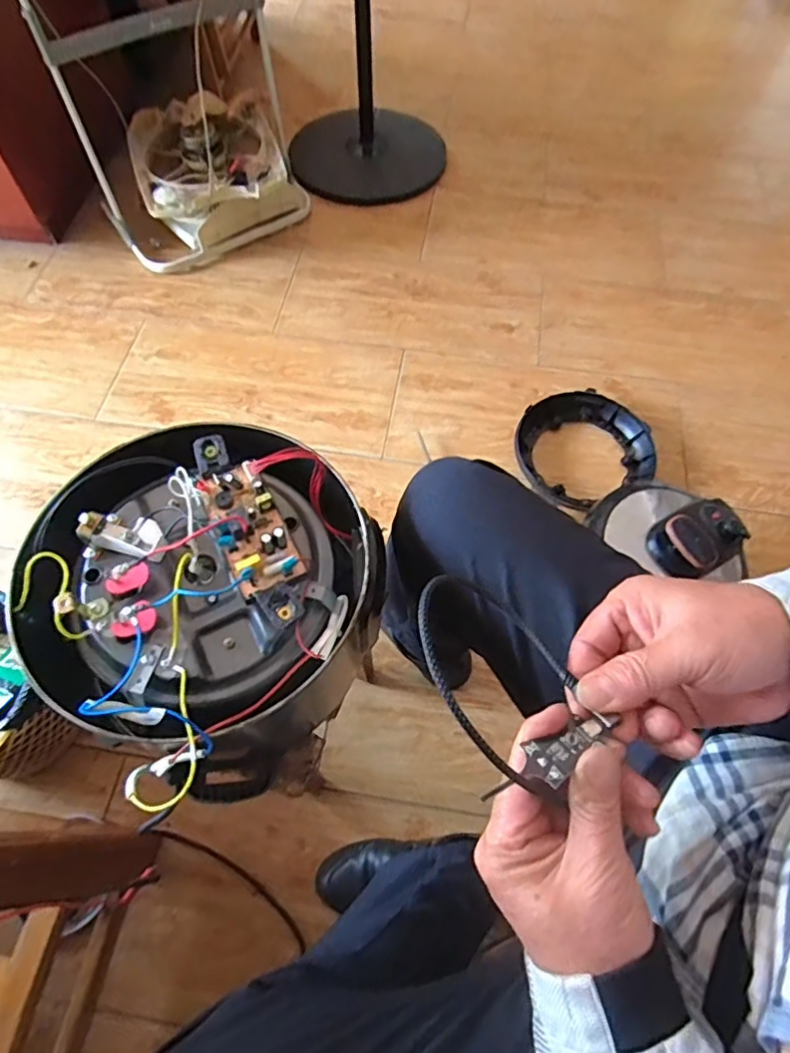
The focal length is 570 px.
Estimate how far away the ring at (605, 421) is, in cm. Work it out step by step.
Edges: (514, 450), (656, 450)
Actual size ≈ 28.2 cm
Size in pixels = 656 - 514 = 142 px
Depth = focal length · actual size / size in pixels = 570 · 28.2 / 142 = 113.2 cm
